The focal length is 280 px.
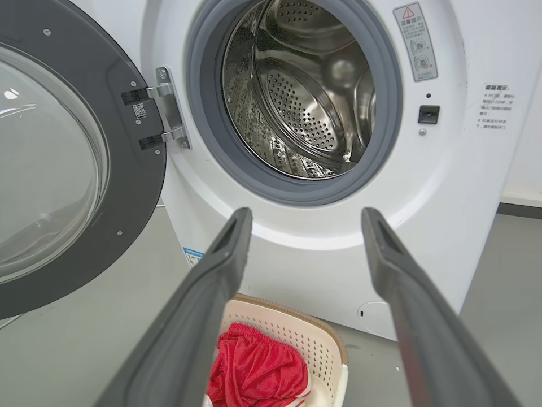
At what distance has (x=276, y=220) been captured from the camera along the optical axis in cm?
53.5

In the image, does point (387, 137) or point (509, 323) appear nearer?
point (387, 137)

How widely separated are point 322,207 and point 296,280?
19.1cm

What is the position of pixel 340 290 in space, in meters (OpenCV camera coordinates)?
(0.134, 0.169, 0.534)

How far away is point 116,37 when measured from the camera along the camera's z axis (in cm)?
46.1

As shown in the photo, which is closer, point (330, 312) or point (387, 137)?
point (387, 137)

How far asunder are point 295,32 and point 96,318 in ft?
2.950

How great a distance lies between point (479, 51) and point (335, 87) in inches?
19.63

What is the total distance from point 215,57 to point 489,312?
782mm

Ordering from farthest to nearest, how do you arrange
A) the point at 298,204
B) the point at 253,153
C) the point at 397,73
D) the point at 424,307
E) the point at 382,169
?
the point at 253,153 > the point at 298,204 > the point at 382,169 > the point at 397,73 > the point at 424,307

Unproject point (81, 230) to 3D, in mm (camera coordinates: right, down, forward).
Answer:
(-292, 42, 457)

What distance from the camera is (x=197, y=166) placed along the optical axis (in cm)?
56.4

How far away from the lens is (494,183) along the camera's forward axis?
30.7 centimetres

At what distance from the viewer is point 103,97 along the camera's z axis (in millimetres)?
420

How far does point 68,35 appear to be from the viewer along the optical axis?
37.4 cm

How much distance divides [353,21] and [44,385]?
2.943 ft

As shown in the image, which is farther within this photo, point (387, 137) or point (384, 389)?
point (384, 389)

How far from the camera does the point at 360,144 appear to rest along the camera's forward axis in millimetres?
771

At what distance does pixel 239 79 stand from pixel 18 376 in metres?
0.879

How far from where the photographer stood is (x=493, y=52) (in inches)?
9.72

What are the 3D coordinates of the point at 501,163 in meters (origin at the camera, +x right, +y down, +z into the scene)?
(0.267, -0.046, 0.293)

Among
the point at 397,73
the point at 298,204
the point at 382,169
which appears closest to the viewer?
the point at 397,73

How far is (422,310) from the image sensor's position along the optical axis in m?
0.067
